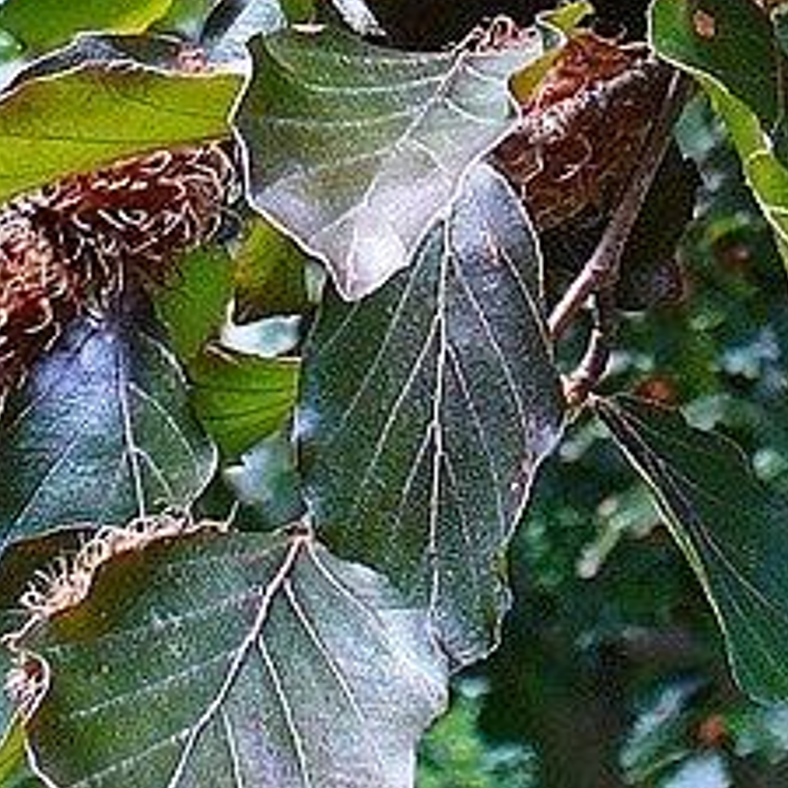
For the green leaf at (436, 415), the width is 3cm.
